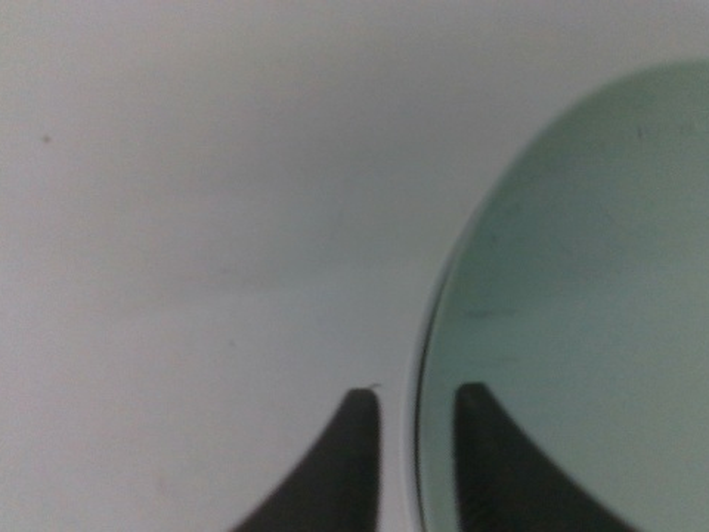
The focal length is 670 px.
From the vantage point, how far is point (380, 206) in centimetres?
18.6

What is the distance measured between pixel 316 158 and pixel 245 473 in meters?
0.084

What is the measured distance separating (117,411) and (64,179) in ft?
0.190

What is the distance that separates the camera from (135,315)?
6.62 inches

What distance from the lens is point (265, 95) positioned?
0.186 meters

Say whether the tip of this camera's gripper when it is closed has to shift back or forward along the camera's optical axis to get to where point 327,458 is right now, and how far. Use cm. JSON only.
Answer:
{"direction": "back", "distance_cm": 2.8}

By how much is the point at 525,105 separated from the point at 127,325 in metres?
0.129

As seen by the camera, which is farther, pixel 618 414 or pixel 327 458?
pixel 618 414

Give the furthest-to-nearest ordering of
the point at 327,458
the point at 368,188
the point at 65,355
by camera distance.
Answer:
1. the point at 368,188
2. the point at 65,355
3. the point at 327,458

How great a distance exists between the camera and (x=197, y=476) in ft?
0.539

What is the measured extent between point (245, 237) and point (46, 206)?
47 millimetres

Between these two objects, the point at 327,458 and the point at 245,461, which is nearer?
the point at 327,458

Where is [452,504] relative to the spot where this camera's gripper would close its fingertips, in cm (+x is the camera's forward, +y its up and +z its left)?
(4.3, -2.7, -1.2)

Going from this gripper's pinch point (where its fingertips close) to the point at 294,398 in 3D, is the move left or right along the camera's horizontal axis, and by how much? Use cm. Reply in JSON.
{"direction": "left", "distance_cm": 2.7}

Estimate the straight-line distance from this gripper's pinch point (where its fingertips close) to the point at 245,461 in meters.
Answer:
0.064

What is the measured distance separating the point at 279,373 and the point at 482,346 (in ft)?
0.170

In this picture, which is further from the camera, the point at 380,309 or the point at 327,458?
the point at 380,309

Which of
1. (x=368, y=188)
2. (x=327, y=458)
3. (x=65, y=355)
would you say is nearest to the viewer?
(x=327, y=458)

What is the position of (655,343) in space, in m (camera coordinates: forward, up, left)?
(0.177, -0.021, -0.081)

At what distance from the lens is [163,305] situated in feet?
0.558

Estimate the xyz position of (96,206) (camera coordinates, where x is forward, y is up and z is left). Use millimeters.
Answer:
(170, 15, 63)

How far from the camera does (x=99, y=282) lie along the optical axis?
0.167m

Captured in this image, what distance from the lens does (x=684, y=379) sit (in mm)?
177

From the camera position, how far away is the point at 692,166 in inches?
7.32

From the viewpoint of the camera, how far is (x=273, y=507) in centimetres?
8.1

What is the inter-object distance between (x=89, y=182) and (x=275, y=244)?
0.048 meters

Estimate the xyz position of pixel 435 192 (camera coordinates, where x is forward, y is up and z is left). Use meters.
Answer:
(0.189, 0.021, -0.023)
